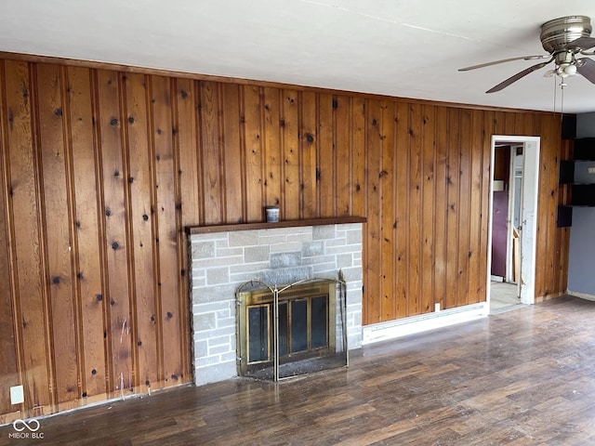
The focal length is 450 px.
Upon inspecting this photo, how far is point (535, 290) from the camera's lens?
5738 mm

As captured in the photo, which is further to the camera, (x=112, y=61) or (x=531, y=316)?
(x=531, y=316)

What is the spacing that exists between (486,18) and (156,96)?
2.25m

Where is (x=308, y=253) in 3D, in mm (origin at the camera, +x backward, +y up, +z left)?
(-3926, -266, -94)

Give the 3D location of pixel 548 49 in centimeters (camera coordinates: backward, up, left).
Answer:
(-242, 94, -136)

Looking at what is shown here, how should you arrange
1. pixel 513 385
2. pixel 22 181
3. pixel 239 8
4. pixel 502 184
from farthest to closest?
pixel 502 184, pixel 513 385, pixel 22 181, pixel 239 8

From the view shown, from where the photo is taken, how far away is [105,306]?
10.6ft

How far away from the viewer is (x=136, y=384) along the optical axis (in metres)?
3.37

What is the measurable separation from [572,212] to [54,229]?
19.9 ft

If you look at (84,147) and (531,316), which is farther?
(531,316)

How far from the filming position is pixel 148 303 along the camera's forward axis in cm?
337

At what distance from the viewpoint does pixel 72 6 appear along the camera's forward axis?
2.08 m

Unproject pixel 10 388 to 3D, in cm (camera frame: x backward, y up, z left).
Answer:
(-296, -110, 190)

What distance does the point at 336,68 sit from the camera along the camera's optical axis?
3234mm

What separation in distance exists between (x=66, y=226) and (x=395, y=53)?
2479 mm

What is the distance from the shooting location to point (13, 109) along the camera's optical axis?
2.86 metres

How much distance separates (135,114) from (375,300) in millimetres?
2807

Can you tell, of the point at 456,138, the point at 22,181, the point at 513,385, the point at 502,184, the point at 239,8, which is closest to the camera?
the point at 239,8

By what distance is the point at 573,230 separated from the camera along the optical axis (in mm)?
5957

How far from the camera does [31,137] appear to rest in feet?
9.57

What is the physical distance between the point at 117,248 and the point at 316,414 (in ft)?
6.02

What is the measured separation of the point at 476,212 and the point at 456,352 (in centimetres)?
174

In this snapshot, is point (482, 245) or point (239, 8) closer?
point (239, 8)
